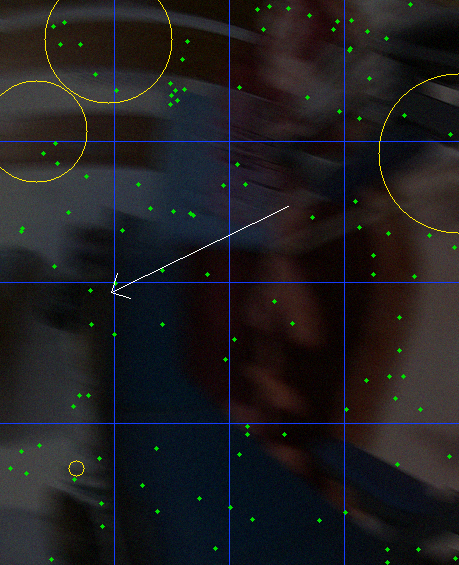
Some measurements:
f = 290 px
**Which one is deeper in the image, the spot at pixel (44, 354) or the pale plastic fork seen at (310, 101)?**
The more distant is the spot at pixel (44, 354).

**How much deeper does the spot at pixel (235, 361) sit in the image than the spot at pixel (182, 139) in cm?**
That's about 9.5 centimetres.

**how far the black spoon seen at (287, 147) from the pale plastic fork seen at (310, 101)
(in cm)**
4.8 centimetres

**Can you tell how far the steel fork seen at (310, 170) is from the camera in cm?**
Looks like 20.0 centimetres.

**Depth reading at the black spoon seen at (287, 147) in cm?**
Around 22.6 centimetres.

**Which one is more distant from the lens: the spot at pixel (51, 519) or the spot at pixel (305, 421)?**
The farther one is the spot at pixel (51, 519).

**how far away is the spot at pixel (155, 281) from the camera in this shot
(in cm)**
The spot at pixel (155, 281) sits about 104.2 centimetres away.

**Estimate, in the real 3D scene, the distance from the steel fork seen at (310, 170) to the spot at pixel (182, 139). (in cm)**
Straight line: 12.2 centimetres.

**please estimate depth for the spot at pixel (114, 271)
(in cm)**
102.9 centimetres, roughly.

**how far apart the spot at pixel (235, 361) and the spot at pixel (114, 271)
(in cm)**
About 83.6 centimetres apart.

